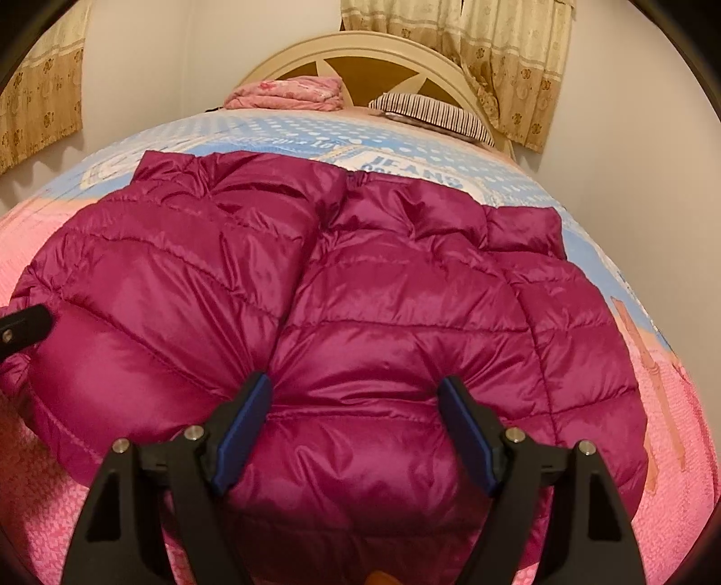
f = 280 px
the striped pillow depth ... 1.008 meters
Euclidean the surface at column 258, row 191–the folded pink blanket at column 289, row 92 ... 1.218 meters
